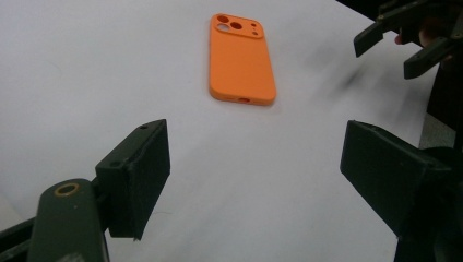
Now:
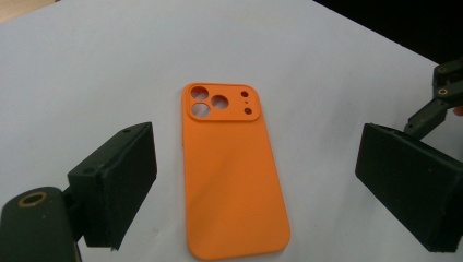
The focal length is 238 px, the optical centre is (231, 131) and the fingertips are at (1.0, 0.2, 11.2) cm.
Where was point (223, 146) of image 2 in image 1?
[237, 47]
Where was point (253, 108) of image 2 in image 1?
[259, 33]
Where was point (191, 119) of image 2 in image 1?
[216, 30]
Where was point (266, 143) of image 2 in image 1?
[266, 51]
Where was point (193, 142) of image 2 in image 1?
[217, 41]
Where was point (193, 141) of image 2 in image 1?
[217, 41]
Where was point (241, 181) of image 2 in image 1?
[247, 64]
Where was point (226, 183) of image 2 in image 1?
[237, 63]
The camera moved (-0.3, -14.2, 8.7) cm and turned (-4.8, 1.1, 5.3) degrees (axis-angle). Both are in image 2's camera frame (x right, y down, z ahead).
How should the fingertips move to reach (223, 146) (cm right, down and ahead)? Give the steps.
In image 1: (237, 47)
Lens distortion: small
Without the rotation = (237, 47) rotated by (4.8, -1.1, -5.3) degrees = (224, 24)
Parallax in y = 24 - 146 = -122 px
Pixels from centre = 24 - 131 = -107 px
Depth = (focal length * move down - pixels from centre * move ahead) / parallax = (238 * (-14.2) - (-107) * 8.7) / (-122) = (-3379.6 - (-930.9)) / (-122) = -2448.7 / (-122) = 20.1 cm
Right of the camera = (x - centre x) * depth / focal length = (223 - 231) * 20.1 / 238 = -0.7 cm
Down from the camera = (y - centre y) * depth / focal length = (146 - 131) * 20.1 / 238 = 1.3 cm
Offset = (right, down, depth) - fingertips = (-0.7, 1.3, 20.1) - (1.0, 0.2, 11.2) = (-1.7, 1.1, 8.9) cm
Between the fingers? no
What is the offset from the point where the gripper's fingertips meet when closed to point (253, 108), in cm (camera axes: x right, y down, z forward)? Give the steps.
In image 1: (259, 33)
Lens distortion: small
Without the rotation = (259, 33) rotated by (4.8, -1.1, -5.3) degrees = (245, 7)
Parallax in y = 7 - 108 = -101 px
Pixels from centre = 7 - 131 = -124 px
Depth = (focal length * move down - pixels from centre * move ahead) / parallax = (238 * (-14.2) - (-124) * 8.7) / (-101) = (-3379.6 - (-1078.8)) / (-101) = -2300.8 / (-101) = 22.8 cm
Right of the camera = (x - centre x) * depth / focal length = (253 - 231) * 22.8 / 238 = 2.1 cm
Down from the camera = (y - centre y) * depth / focal length = (108 - 131) * 22.8 / 238 = -2.2 cm
Offset = (right, down, depth) - fingertips = (2.1, -2.2, 22.8) - (1.0, 0.2, 11.2) = (1.1, -2.4, 11.6) cm
Between the fingers? no
